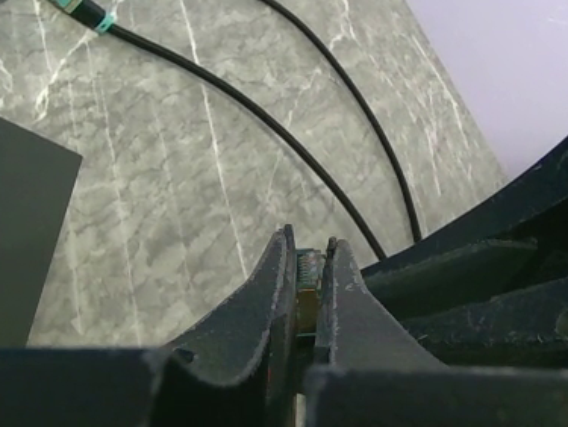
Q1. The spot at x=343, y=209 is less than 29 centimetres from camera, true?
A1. no

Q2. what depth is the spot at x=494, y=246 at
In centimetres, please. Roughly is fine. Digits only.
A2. 15

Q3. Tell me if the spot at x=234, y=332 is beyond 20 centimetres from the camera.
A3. no

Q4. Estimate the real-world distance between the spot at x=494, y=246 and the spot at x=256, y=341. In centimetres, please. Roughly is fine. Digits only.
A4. 9

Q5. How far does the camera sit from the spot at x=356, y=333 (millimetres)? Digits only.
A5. 86

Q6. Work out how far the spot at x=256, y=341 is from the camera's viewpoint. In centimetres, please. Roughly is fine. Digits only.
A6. 8

